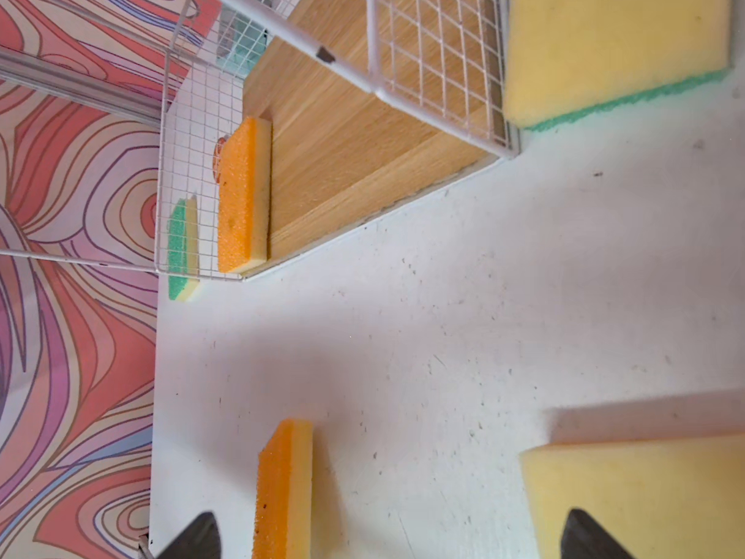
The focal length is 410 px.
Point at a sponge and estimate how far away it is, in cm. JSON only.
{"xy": [617, 2], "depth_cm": 13.2}
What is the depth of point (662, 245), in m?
0.137
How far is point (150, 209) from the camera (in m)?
0.784
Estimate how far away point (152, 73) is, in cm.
71.7
